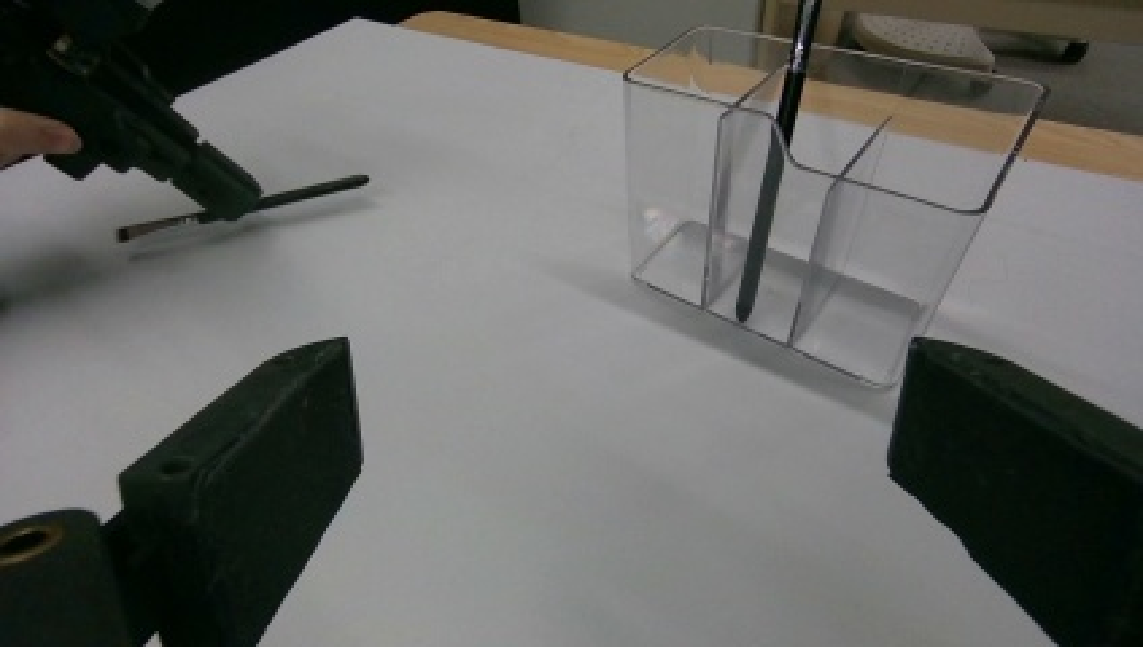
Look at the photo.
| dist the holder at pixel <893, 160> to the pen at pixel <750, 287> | 7 centimeters |
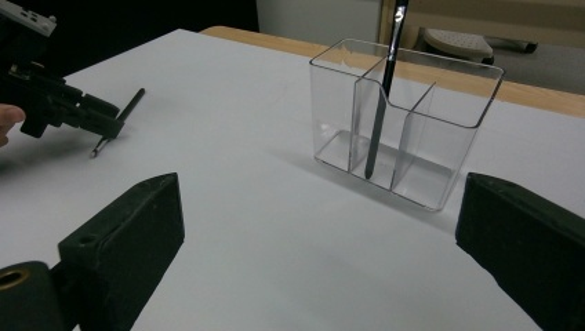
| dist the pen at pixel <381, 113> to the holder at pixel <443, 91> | 6 centimeters |
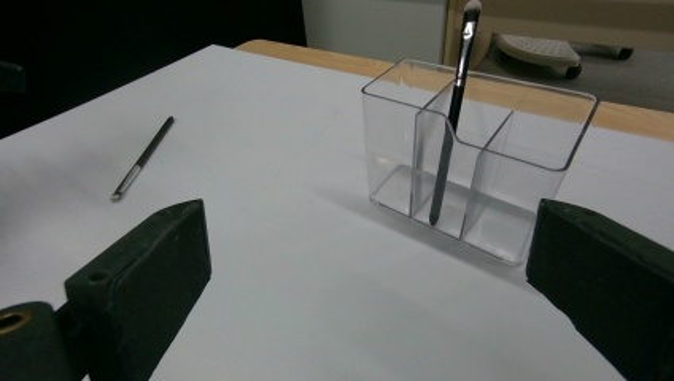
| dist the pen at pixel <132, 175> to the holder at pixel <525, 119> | 36 centimeters |
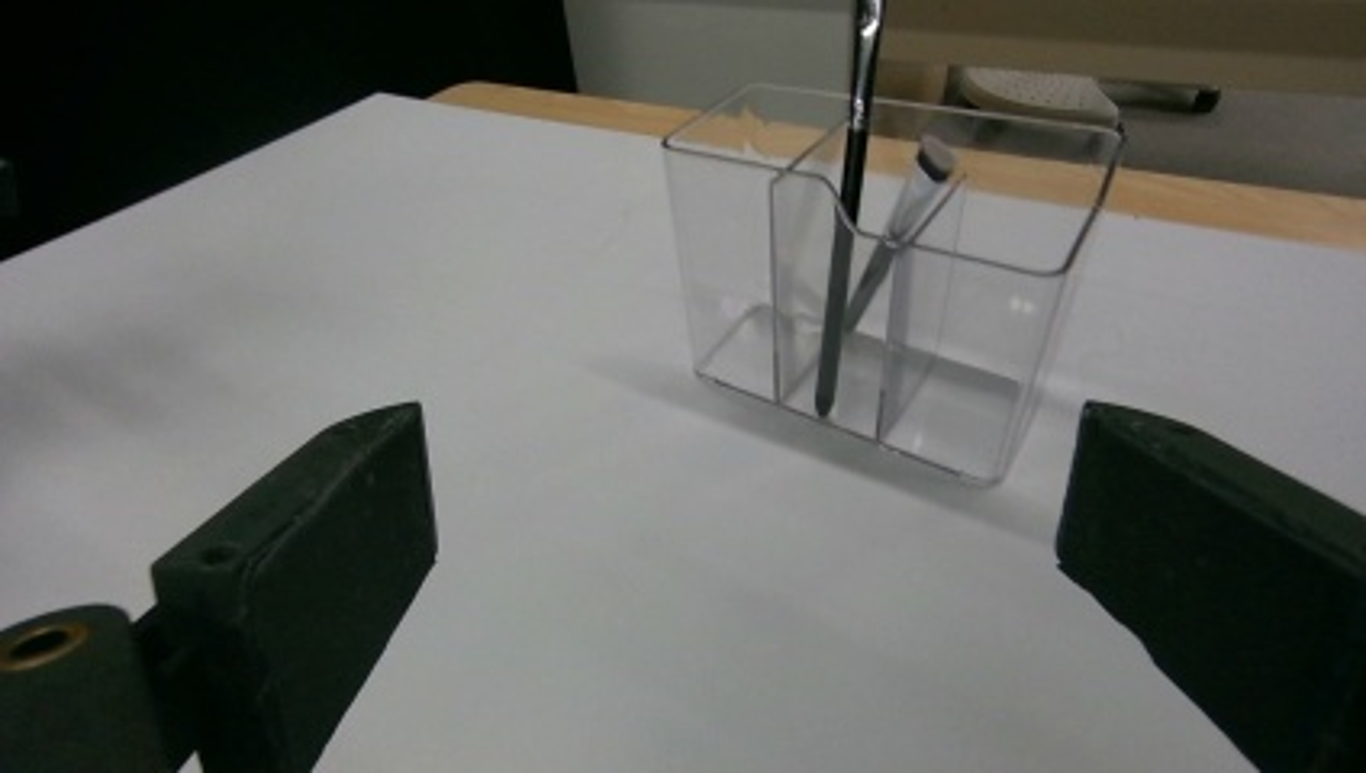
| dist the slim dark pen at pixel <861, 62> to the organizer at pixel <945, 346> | 10 centimeters |
